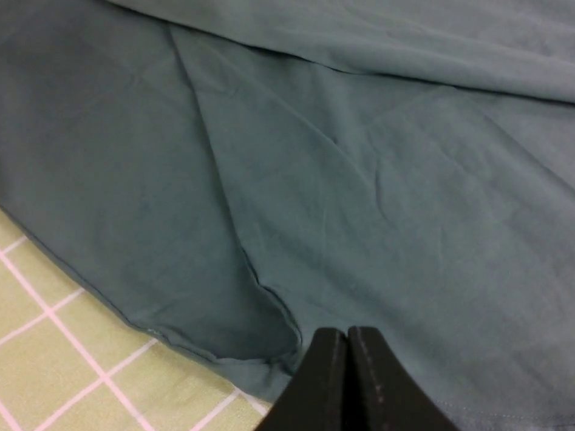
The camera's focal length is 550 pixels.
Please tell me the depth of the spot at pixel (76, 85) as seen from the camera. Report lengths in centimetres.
~39.0 centimetres.
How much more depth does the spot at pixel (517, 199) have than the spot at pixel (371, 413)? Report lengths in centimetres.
~24.1 centimetres.
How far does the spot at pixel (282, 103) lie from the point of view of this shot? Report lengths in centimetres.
~37.5 centimetres.
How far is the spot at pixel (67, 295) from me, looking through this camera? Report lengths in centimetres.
~29.6 centimetres.
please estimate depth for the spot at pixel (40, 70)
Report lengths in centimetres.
~39.9 centimetres.
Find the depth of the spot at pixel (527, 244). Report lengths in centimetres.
~30.3 centimetres.
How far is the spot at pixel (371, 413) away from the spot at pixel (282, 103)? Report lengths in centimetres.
~31.3 centimetres.
